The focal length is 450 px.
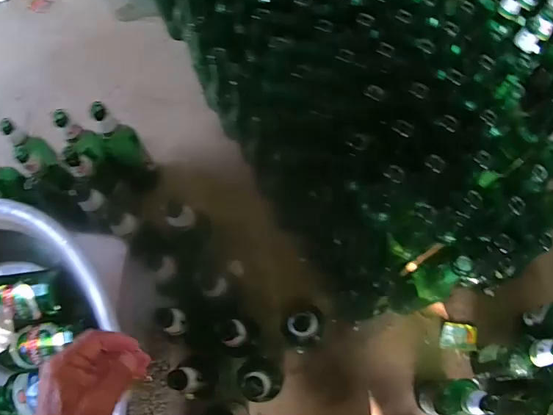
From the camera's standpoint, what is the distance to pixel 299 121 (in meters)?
0.752

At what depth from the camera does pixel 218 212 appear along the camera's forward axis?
0.853 metres

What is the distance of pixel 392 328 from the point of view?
30.48 inches

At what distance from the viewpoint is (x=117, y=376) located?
33.8cm

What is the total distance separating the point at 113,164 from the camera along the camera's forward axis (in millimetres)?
758

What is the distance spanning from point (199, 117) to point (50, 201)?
1.339 feet

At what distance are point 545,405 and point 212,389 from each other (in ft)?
1.798

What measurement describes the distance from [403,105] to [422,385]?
19.59 inches

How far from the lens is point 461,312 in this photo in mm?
803

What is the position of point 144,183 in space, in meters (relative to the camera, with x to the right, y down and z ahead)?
(-0.250, -0.047, 0.832)

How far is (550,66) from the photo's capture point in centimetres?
77.4

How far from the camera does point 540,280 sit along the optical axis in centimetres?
82.7

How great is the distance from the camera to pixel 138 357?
37.1 centimetres

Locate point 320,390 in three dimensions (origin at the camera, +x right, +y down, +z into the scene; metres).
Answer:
(0.077, 0.325, 0.757)

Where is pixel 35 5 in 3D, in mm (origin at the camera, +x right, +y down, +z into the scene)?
(-700, -586, 1077)
